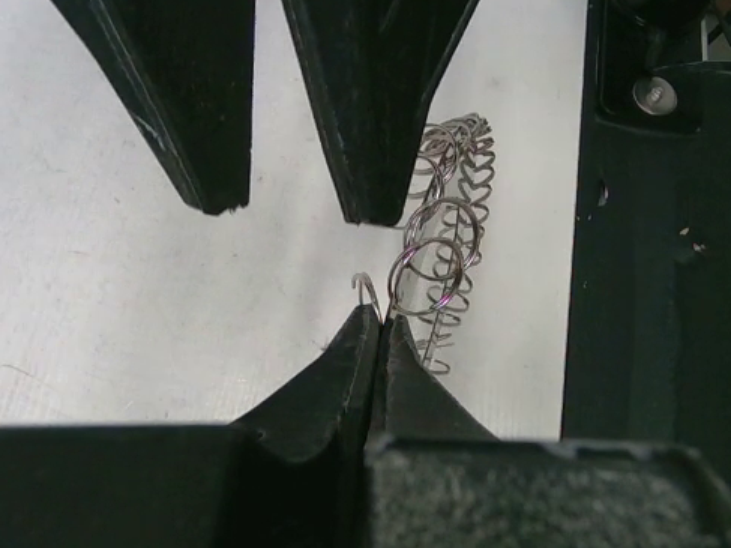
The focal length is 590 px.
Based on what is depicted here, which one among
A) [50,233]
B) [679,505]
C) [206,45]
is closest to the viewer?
[679,505]

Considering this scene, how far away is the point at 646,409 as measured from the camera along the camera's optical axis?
0.318 meters

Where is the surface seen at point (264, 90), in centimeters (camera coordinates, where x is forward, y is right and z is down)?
(37.2, -6.3, -11.5)

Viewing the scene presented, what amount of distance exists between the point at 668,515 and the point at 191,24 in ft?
0.399

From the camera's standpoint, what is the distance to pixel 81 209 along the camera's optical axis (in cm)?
34.5

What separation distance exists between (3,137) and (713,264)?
43.2 centimetres

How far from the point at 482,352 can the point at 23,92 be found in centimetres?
31.7

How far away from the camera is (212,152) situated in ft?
0.437

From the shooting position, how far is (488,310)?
33.4cm

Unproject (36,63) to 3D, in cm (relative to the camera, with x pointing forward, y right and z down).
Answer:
(37.3, -20.4, -13.1)

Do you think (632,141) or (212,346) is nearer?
(212,346)

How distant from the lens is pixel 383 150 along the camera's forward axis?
0.111m

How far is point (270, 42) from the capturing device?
1.253ft

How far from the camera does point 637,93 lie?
37.1cm

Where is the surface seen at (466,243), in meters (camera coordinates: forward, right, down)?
(0.337, 0.058, -0.017)

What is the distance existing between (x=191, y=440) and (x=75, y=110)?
384mm

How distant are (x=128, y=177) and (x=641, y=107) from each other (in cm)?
32.2

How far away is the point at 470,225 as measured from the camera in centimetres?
34.1

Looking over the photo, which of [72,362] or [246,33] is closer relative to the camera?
[246,33]

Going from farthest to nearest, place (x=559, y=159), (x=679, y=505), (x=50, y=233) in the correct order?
(x=559, y=159) > (x=50, y=233) > (x=679, y=505)

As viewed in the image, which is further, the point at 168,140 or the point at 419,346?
the point at 419,346

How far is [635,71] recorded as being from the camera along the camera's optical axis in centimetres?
37.6

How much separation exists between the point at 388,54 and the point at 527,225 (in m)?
0.267
